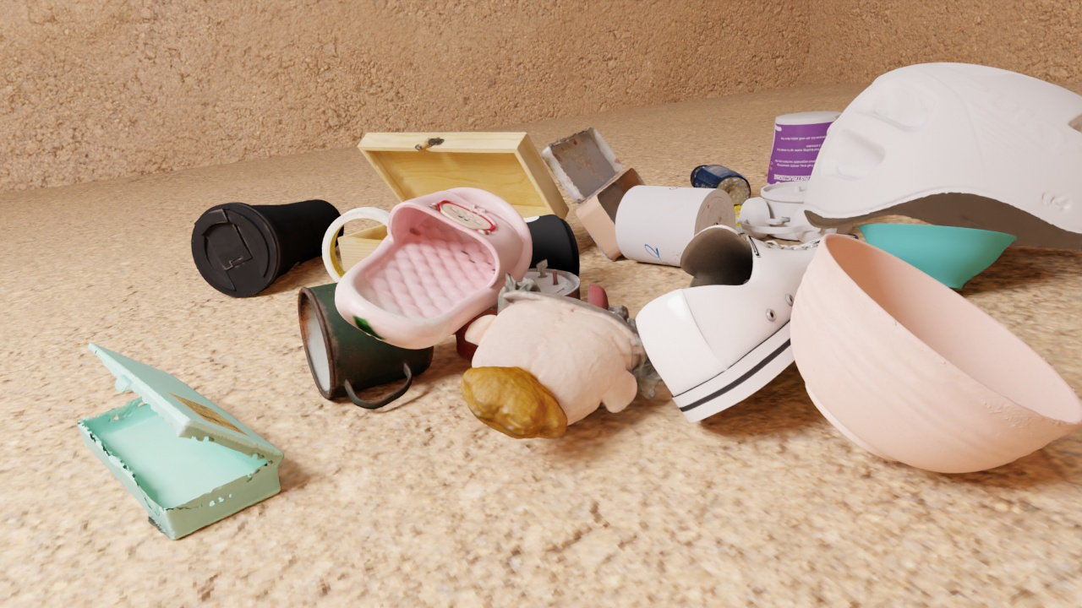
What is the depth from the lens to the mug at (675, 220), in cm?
83.5
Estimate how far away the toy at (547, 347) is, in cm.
49.7
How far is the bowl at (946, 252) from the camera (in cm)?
66.2
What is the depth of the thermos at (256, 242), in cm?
95.3
